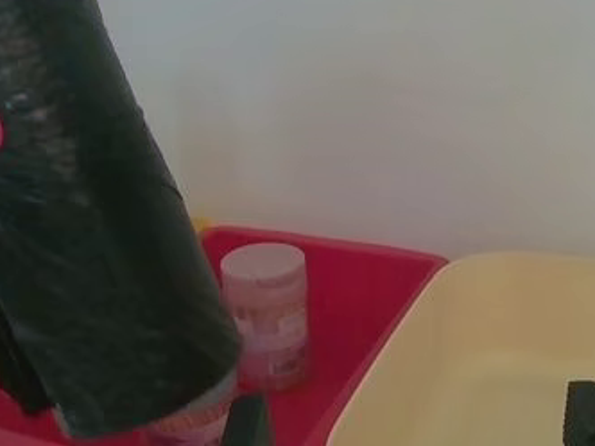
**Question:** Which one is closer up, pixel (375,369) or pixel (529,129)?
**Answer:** pixel (375,369)

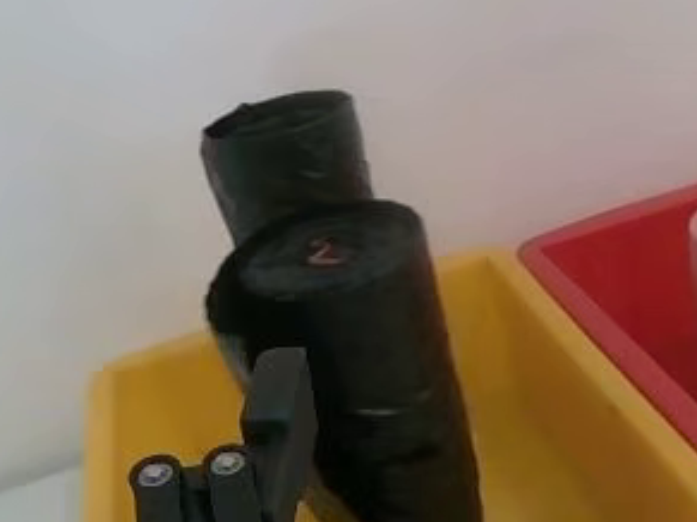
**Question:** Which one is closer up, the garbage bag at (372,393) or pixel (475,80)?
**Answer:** garbage bag at (372,393)

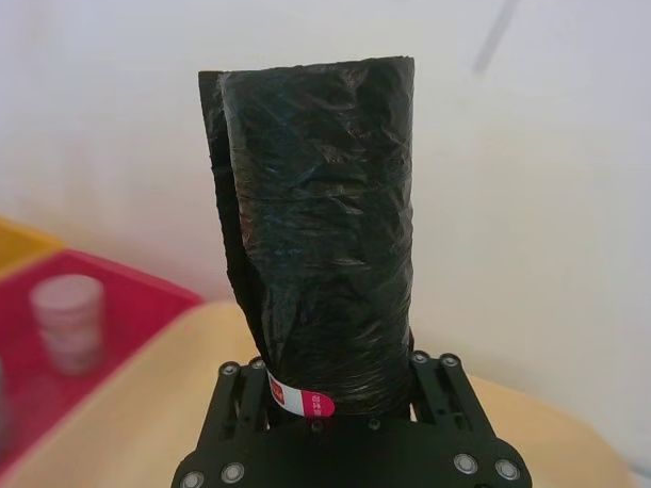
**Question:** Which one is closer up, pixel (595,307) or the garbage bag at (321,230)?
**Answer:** garbage bag at (321,230)

